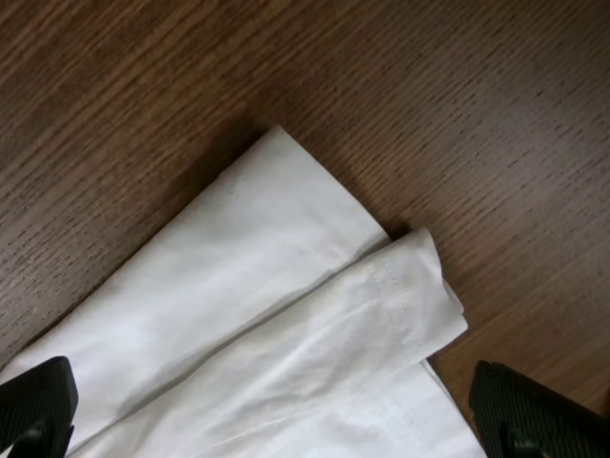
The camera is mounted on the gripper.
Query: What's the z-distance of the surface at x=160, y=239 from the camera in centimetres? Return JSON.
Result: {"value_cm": 14}
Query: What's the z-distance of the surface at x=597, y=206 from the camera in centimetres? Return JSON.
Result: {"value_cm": 18}
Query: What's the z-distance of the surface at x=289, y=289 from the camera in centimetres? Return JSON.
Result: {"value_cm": 16}
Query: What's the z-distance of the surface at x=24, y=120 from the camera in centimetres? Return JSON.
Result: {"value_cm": 12}
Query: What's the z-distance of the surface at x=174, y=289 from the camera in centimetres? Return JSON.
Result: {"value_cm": 15}
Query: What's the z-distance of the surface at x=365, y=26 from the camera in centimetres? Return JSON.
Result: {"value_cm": 13}
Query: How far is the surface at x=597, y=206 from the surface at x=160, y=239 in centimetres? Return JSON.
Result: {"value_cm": 18}
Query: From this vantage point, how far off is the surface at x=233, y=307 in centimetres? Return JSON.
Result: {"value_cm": 15}
